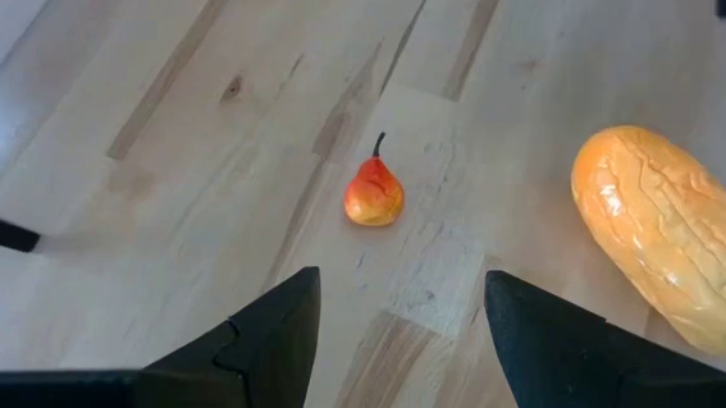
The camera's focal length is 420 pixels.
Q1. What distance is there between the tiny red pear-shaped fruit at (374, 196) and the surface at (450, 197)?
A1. That's roughly 1.9 in.

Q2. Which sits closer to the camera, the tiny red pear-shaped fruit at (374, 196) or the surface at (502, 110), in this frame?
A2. It's the tiny red pear-shaped fruit at (374, 196).

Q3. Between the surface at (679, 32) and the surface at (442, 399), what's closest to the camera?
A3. The surface at (442, 399) is closer.

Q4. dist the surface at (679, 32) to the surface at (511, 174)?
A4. It's about 6.0 in.

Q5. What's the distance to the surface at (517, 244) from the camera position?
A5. Around 8.6 in.

